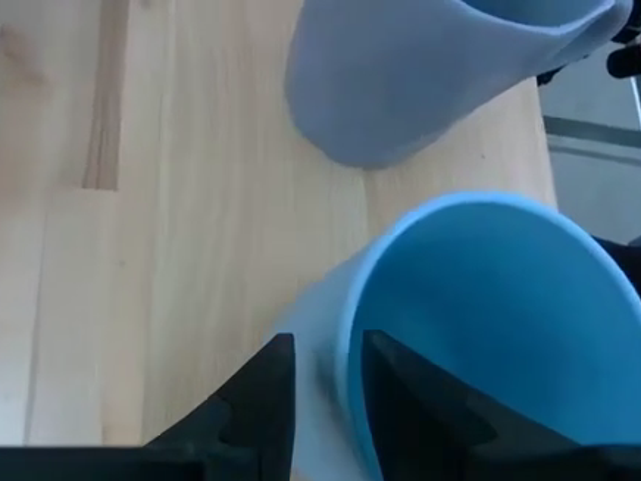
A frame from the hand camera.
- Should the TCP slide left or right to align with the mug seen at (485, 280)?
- right
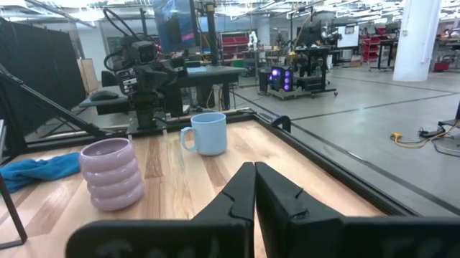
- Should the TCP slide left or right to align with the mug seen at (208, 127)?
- left
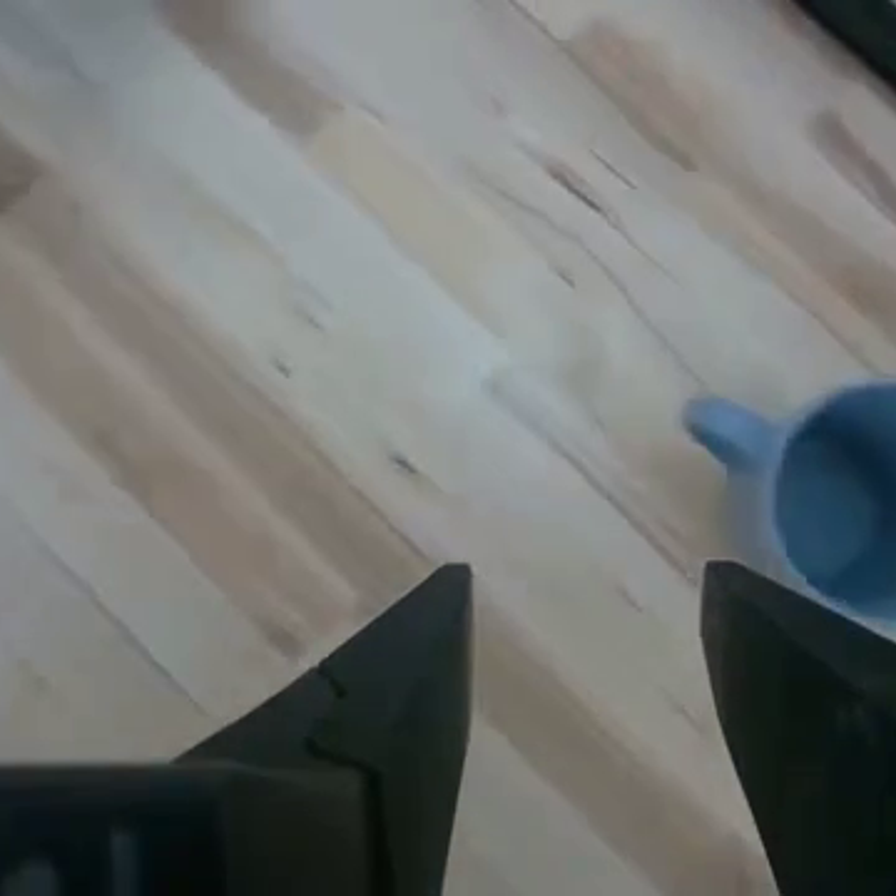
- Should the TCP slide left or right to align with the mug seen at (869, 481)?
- right
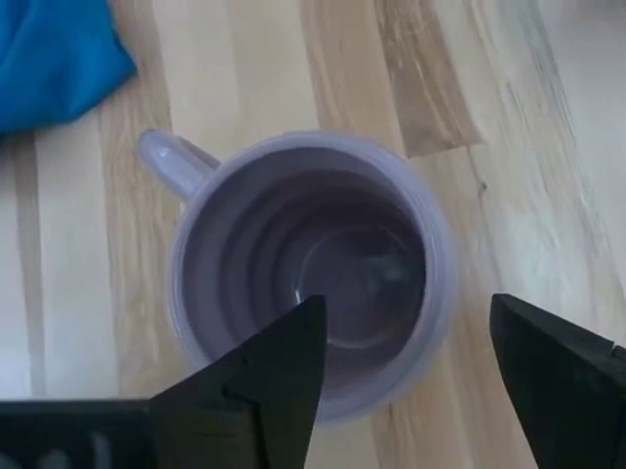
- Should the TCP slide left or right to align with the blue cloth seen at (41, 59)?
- left
